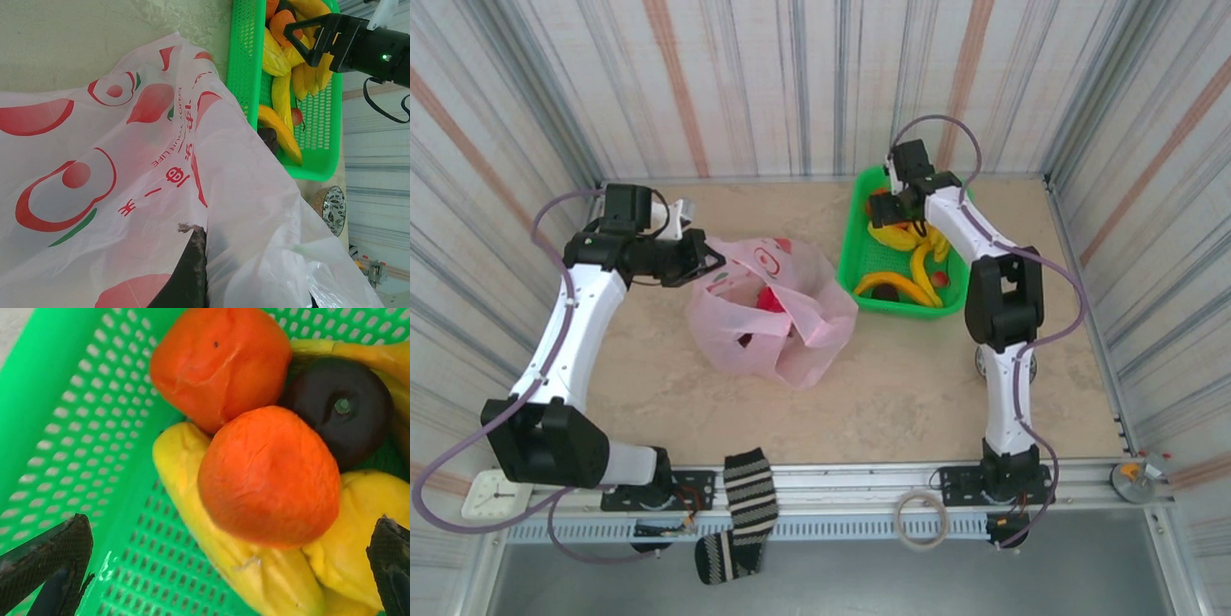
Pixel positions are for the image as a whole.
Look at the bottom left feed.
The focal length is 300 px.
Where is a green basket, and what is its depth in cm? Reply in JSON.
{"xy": [72, 425], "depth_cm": 13.0}
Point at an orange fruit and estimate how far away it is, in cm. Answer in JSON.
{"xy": [269, 474], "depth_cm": 11.3}
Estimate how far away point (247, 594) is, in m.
0.14
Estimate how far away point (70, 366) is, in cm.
11.8
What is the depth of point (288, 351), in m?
0.15
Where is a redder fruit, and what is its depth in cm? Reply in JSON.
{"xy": [219, 358], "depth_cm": 13.4}
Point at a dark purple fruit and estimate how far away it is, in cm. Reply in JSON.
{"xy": [341, 407], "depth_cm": 14.5}
